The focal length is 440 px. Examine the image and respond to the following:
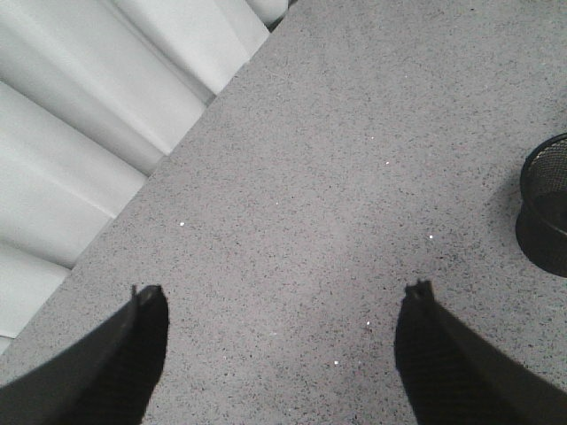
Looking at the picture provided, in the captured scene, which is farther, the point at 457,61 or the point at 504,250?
the point at 457,61

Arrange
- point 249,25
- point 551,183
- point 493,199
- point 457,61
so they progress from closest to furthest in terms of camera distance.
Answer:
1. point 551,183
2. point 493,199
3. point 457,61
4. point 249,25

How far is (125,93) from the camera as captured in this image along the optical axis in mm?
512

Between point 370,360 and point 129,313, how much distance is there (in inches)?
13.61

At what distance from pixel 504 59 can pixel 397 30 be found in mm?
138

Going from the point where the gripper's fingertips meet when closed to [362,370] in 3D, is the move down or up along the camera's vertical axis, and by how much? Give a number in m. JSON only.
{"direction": "down", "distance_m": 0.125}

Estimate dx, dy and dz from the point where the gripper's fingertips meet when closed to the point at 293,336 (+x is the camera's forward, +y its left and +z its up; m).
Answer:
(0.314, -0.010, -0.107)

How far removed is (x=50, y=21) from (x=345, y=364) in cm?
42.3

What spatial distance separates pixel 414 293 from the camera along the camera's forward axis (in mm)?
110

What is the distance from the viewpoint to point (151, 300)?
0.328ft

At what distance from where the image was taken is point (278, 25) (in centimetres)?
65.3

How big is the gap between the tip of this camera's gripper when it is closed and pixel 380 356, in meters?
0.313

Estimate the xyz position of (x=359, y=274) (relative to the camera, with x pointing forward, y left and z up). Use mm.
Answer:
(436, -75, -80)

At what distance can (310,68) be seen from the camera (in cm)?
58.8

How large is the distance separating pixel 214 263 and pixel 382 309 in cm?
19.5

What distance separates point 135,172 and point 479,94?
0.433 metres

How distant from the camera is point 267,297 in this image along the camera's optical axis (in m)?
0.460

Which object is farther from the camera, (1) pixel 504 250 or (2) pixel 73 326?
(2) pixel 73 326

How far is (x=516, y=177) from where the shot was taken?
42.6 cm

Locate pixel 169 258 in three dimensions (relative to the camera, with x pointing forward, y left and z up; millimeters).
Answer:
(526, 138, -77)

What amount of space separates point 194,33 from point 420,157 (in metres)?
0.318

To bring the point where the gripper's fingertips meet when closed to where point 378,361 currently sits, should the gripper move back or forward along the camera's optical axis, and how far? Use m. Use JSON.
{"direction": "forward", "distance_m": 0.277}

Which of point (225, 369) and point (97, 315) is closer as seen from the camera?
point (225, 369)

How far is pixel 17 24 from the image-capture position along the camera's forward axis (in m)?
0.404

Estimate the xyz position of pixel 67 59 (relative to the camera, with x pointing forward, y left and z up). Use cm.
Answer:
(44.7, 21.9, 13.7)

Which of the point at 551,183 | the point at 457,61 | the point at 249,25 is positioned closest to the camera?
the point at 551,183

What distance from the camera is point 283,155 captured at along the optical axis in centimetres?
53.8
